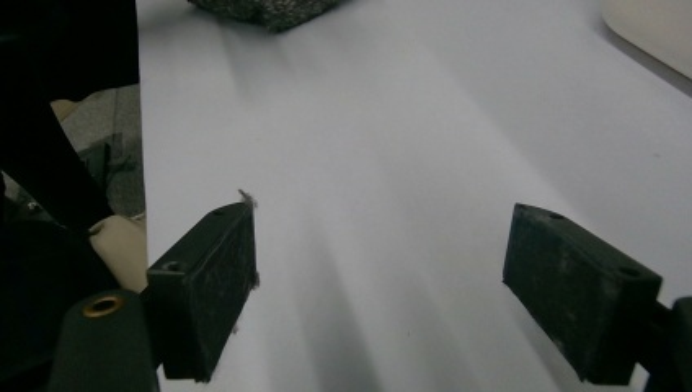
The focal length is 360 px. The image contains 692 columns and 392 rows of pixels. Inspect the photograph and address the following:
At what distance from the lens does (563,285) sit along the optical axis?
7.7cm

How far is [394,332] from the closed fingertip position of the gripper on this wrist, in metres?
0.047

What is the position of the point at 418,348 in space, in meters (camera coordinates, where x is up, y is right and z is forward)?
(-0.054, 0.026, 0.124)

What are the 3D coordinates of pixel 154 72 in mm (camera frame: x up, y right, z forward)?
(91, -141, 260)

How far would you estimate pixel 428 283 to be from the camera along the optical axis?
0.137 meters

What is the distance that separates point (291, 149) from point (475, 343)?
127 mm

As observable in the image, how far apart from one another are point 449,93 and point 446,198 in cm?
7.2

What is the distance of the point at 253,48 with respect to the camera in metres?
0.259

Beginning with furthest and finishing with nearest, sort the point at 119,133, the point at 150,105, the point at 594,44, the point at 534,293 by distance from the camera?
the point at 119,133 → the point at 150,105 → the point at 594,44 → the point at 534,293

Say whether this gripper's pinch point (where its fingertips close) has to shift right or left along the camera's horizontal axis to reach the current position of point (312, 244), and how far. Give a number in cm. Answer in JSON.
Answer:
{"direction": "left", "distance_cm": 2.3}

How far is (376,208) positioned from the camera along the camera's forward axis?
0.529ft

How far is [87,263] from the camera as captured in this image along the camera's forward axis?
10.26 inches

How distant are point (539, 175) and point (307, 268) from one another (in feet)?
0.363

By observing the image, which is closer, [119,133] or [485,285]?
[485,285]

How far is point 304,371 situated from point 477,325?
63mm

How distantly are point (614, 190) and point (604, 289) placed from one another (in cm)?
10.6

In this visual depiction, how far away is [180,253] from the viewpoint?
6.9 cm

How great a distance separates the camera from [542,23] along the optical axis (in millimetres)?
223

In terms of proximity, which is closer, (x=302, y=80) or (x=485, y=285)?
(x=485, y=285)

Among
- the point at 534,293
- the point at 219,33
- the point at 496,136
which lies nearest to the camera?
the point at 534,293

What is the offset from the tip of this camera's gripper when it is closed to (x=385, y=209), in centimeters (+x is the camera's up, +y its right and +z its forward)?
(0.0, 0.9, 4.7)

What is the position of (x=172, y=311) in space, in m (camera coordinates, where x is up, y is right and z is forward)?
(-0.021, -0.031, 0.064)

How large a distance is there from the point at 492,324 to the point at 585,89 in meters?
0.139

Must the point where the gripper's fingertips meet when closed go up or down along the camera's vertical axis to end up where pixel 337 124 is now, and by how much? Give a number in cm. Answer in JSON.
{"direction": "up", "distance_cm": 4.6}

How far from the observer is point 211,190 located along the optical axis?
0.602 ft

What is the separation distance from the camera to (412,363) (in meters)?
0.122
